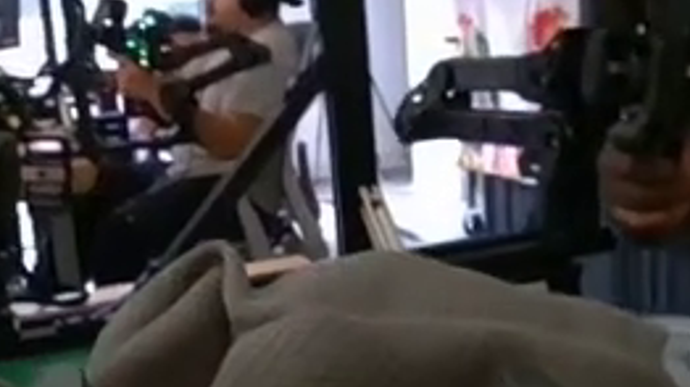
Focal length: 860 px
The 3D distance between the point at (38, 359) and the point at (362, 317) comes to 24.3 inches.
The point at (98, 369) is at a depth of 10.5 inches.
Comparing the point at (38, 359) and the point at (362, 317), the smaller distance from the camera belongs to the point at (362, 317).
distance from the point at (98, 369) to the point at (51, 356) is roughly 22.2 inches
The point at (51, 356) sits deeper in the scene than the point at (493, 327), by 20.9 inches.
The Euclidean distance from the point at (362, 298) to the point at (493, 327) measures 1.5 inches.
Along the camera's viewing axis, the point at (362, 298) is 9.9 inches out.
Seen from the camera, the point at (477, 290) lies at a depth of 10.5 inches.
